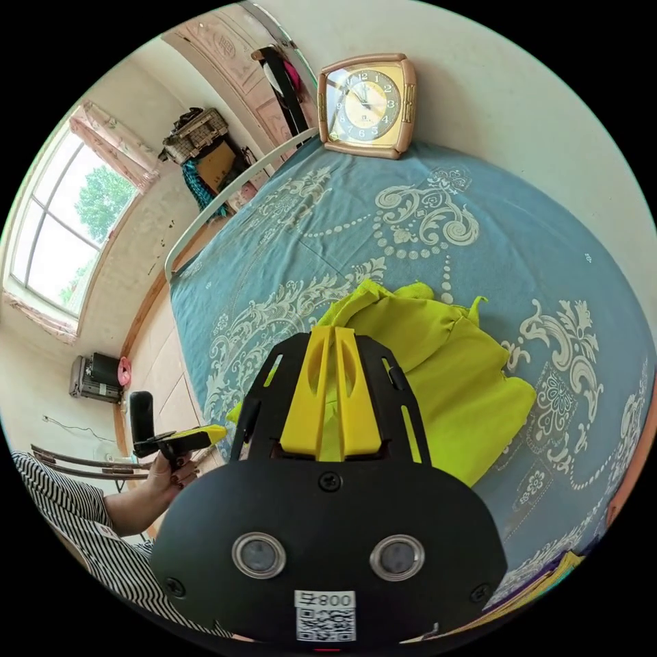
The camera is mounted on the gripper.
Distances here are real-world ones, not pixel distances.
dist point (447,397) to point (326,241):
21.2 inches
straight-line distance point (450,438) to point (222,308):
31.1 inches
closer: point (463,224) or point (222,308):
point (463,224)
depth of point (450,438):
11.9 inches
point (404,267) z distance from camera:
17.7 inches
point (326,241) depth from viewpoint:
22.4 inches
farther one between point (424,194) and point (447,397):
point (424,194)
